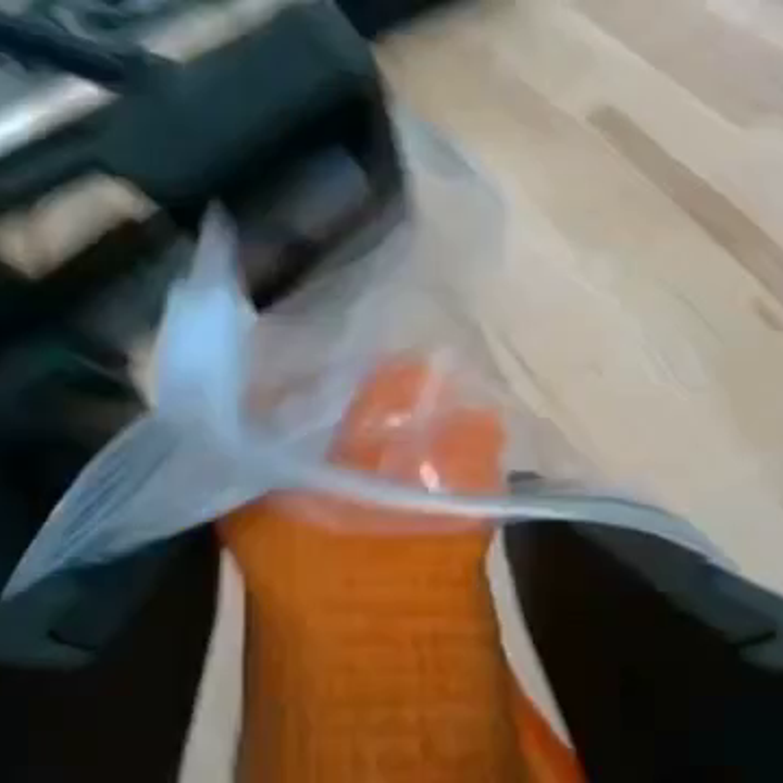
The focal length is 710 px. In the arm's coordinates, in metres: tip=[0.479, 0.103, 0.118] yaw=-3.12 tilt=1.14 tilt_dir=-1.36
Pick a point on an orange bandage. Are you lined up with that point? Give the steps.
Orange bandage: at (359, 599)
Spot straight below the gripper: (373, 510)
Error right in the image ≈ 0.000 m
Error up in the image ≈ -0.019 m
Image right, in the arm's axes = (cos(yaw), sin(yaw)) = (cos(-3.12), sin(-3.12)) = (-1.000, -0.022)
Image up, in the arm's axes = (-sin(yaw), cos(yaw)) = (0.022, -1.000)
Move = error right * image right + error up * image up = 0.000 * (-1.000, -0.022) + (-0.019) * (0.022, -1.000) = (0.000, 0.019) m
Target = tip + move = (0.479, 0.103) + (0.000, 0.019) = (0.479, 0.122) m
Distance to move = sqrt(0.000^2 + 0.019^2) = 0.019 m
Lined up (within 0.02 m)? 0.019 < 0.02, so yes
